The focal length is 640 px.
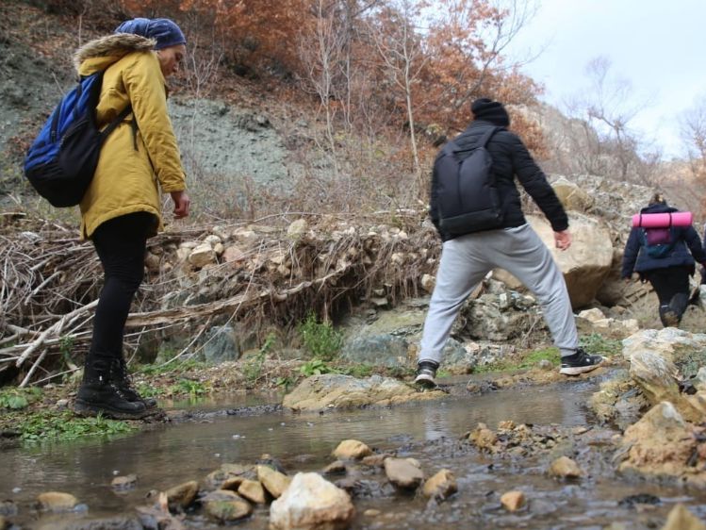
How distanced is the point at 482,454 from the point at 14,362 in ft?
17.0

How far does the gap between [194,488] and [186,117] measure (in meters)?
16.7

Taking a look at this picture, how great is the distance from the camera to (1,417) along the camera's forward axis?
395 cm

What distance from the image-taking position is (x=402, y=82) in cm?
1746

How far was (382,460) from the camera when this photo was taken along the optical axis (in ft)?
6.95

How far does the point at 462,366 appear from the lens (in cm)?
597

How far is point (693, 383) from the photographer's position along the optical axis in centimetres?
277

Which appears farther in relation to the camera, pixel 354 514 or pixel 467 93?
pixel 467 93

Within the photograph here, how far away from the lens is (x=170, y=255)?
8.24 m

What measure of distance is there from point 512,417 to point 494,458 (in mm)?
951

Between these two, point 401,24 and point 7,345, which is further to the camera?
point 401,24

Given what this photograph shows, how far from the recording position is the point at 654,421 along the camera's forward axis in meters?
1.89

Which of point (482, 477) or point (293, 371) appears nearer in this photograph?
point (482, 477)

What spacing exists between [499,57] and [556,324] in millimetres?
16759

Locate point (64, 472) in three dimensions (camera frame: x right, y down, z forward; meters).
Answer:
(-1.09, 0.78, 2.40)

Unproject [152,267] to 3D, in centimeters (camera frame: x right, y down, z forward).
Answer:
(-258, 3, 814)

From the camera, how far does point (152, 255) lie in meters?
8.21

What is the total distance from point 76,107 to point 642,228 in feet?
23.0

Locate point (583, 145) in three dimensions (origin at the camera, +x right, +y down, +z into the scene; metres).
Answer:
(10.85, -5.60, 29.88)

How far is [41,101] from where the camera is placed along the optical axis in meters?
15.8

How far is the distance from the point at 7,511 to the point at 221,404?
2.89 m

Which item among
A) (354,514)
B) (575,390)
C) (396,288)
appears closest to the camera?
(354,514)

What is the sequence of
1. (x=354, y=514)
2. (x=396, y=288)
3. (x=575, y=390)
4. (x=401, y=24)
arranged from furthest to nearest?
(x=401, y=24), (x=396, y=288), (x=575, y=390), (x=354, y=514)
